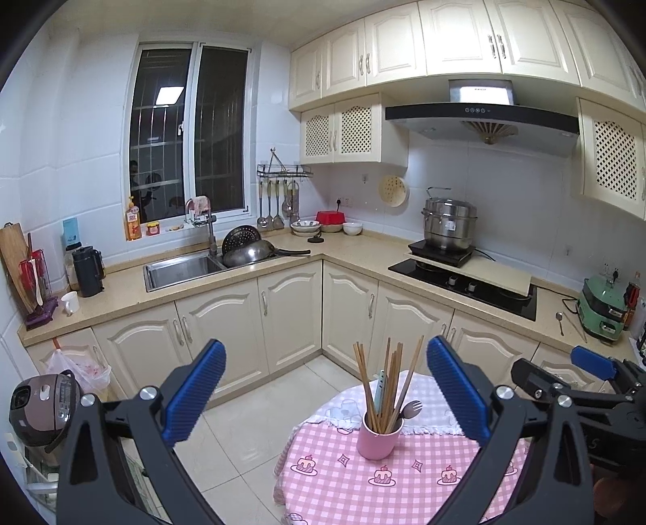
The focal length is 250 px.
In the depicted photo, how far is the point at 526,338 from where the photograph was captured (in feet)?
2.263

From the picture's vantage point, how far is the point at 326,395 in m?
1.393

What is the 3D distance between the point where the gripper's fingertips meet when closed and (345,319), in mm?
1351

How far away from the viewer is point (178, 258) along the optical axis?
134.2 cm

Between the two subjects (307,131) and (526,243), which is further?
(307,131)

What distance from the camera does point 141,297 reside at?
0.853 meters

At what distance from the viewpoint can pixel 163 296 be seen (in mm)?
883

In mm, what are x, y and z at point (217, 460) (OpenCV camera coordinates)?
(-544, 950, 887)

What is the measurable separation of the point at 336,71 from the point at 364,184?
34.64 inches

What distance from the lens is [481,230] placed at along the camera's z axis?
1248mm

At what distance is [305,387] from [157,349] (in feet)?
3.023

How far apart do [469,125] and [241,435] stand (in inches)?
76.72

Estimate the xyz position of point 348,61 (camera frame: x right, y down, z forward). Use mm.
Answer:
(139, -1255, 1094)

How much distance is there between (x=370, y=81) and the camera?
41.37 inches

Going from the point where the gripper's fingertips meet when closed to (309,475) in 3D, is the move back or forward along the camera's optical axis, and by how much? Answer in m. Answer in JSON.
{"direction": "forward", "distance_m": 0.239}

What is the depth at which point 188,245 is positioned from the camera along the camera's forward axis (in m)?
1.435

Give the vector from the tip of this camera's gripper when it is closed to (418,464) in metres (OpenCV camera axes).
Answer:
(0.196, 0.374, 0.248)

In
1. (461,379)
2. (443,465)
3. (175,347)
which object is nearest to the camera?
(461,379)

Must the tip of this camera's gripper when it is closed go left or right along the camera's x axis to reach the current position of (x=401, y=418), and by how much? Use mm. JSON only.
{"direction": "right", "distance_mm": 147}

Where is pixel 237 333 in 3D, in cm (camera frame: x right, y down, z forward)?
(-45.6, 32.6, 120.1)

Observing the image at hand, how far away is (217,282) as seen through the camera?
1.052 meters

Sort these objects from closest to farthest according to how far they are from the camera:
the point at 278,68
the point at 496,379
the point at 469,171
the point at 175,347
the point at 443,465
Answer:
the point at 443,465 → the point at 496,379 → the point at 175,347 → the point at 469,171 → the point at 278,68

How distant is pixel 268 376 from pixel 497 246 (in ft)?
5.253

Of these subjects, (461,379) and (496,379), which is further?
(496,379)

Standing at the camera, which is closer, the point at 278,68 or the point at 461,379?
the point at 461,379

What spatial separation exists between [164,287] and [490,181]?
1.772 metres

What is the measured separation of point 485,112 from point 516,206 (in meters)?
0.636
